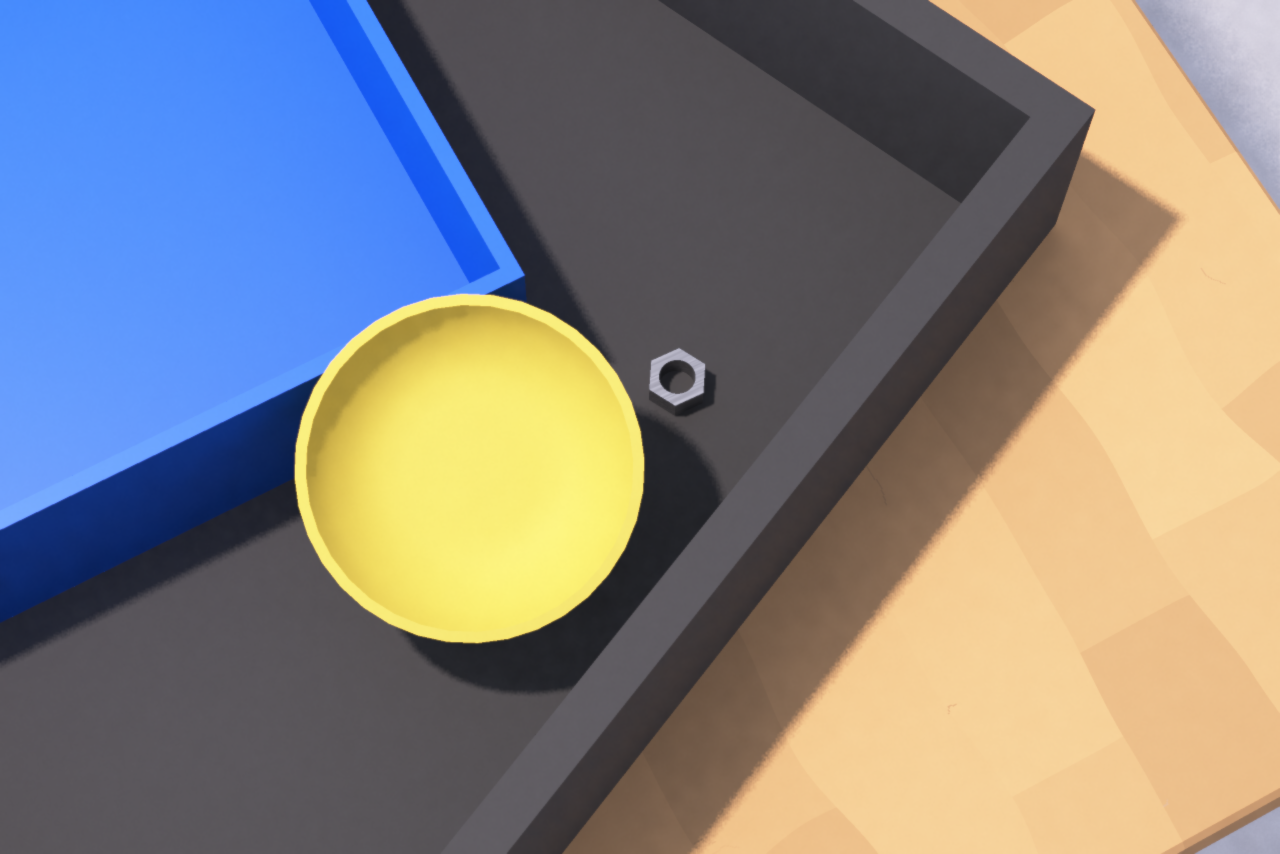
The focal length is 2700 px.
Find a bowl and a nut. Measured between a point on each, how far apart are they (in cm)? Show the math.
Bowl: at (469, 468), depth: about 75.8 cm
Nut: at (676, 364), depth: about 80.7 cm
Offset in the image plane: about 6.6 cm
Depth offset = 80.7 - 75.8 = 4.9 cm
Distance = sqrt(offset in the image plane^2 + depth offset^2) = sqrt(6.6^2 + 4.9^2) = 8.2 cm
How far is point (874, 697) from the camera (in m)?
0.778
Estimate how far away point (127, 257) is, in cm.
82.0
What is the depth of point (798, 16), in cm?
80.5
